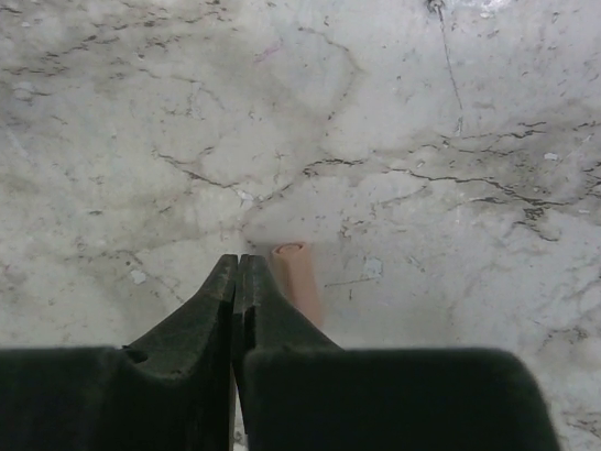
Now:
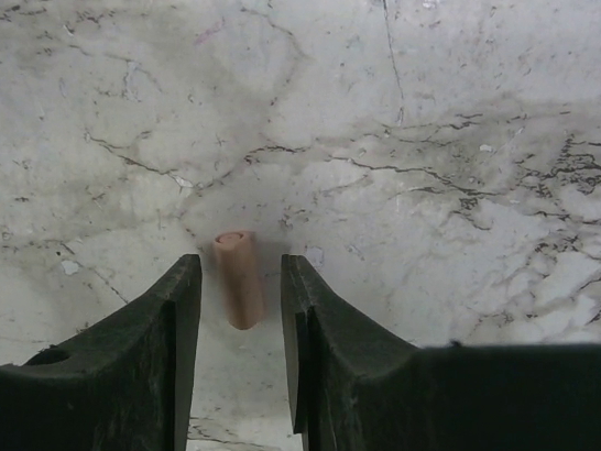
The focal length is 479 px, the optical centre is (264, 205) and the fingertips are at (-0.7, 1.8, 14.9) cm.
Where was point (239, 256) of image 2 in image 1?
[298, 266]
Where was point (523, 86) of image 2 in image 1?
[590, 92]
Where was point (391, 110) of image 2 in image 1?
[449, 121]
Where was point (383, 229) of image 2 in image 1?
[443, 240]
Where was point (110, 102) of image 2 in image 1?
[176, 121]
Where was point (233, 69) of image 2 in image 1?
[292, 86]
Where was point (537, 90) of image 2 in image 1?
out of view
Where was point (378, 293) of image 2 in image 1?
[439, 305]
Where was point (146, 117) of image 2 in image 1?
[209, 133]
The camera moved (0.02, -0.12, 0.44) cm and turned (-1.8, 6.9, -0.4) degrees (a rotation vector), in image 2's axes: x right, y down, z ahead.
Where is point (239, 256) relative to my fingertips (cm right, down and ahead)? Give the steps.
In image 1: (298, 266)
Lens distortion: small
Without the rotation = (298, 266) rotated by (1.8, -6.9, 0.4) degrees = (240, 251)
Disparity in y = 251 - 256 = -5 px, too small to triangulate
Depth: about 15.4 cm
Right of the camera = (x - centre x) * depth / focal length = (239 - 264) * 15.4 / 479 = -0.8 cm
Down from the camera = (y - centre y) * depth / focal length = (256 - 205) * 15.4 / 479 = 1.6 cm
From the fingertips = (right, down, depth) - fingertips = (-0.8, 1.6, 15.4) - (-0.7, 1.8, 14.9) = (-0.1, -0.2, 0.5) cm
Between the fingers? yes
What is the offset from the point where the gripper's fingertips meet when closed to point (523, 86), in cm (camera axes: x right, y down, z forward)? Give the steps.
In image 1: (590, 92)
Lens distortion: small
Without the rotation = (590, 92) rotated by (1.8, -6.9, 0.4) degrees = (514, 86)
Disparity in x = 514 - 523 = -9 px, too small to triangulate
Depth: about 14.0 cm
Right of the camera = (x - centre x) * depth / focal length = (523 - 264) * 14.0 / 479 = 7.6 cm
Down from the camera = (y - centre y) * depth / focal length = (86 - 205) * 14.0 / 479 = -3.5 cm
From the fingertips = (right, down, depth) - fingertips = (7.6, -3.5, 14.0) - (-0.7, 1.8, 14.9) = (8.3, -5.3, -0.9) cm
Between the fingers? no
